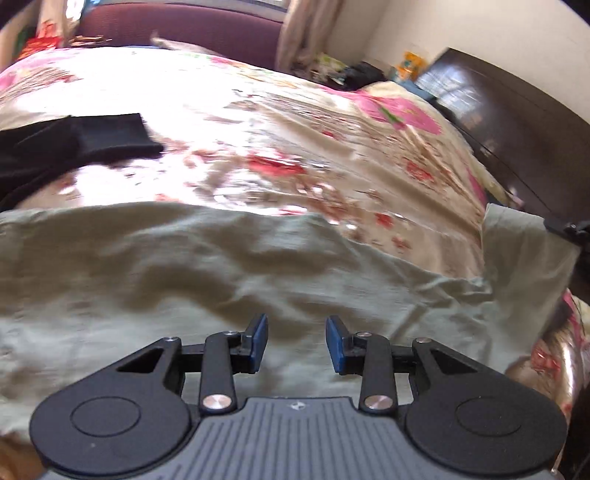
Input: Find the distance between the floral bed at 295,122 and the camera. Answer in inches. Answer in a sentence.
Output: From the viewpoint of this photo, the floral bed at 295,122 is 21.7 in away.
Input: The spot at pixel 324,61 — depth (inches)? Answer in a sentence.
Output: Along the camera's viewing axis, the spot at pixel 324,61 is 68.1 in out.
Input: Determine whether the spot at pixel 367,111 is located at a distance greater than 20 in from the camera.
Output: Yep.
